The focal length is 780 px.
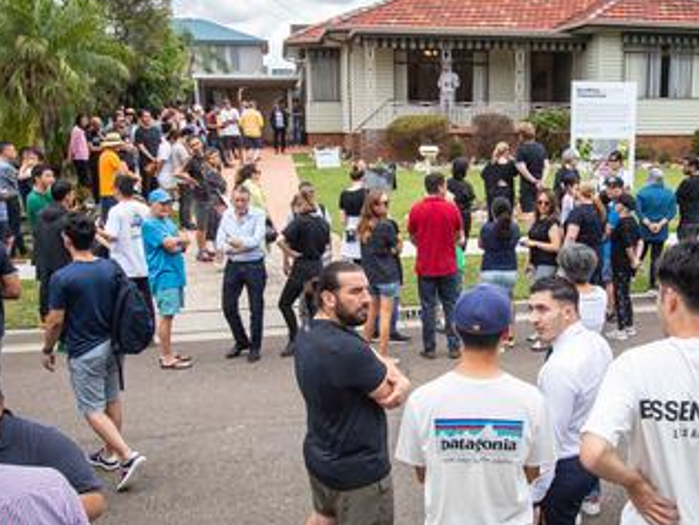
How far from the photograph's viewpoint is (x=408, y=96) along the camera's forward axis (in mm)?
24552

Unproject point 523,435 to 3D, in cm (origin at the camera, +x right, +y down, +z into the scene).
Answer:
(61, 60, 271)

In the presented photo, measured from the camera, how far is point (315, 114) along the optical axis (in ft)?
83.9

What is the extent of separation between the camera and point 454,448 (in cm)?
274

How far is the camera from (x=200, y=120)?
22.2 metres

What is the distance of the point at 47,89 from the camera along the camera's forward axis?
1524 centimetres

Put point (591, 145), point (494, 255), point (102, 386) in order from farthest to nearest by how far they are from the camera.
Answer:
point (591, 145), point (494, 255), point (102, 386)

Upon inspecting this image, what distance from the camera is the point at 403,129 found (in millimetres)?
22041

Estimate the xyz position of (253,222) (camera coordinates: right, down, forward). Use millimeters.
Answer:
(-881, -382, 7570)

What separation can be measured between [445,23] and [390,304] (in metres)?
17.0

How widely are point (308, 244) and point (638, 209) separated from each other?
4.21 metres

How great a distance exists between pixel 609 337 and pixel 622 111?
8124 mm

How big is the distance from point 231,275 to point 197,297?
2.52 meters

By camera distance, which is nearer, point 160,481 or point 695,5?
point 160,481

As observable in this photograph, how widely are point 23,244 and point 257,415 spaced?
724cm

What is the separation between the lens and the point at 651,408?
236 cm

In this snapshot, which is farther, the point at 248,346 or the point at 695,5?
the point at 695,5

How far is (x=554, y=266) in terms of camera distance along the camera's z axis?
782 centimetres

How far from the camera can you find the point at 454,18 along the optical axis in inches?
901

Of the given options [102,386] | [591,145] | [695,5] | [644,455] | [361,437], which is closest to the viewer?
[644,455]

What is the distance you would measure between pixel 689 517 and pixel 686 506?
4 centimetres

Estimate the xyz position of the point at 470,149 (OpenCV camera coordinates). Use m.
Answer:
(3.55, -3.31, 22.57)

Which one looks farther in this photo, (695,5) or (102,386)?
(695,5)
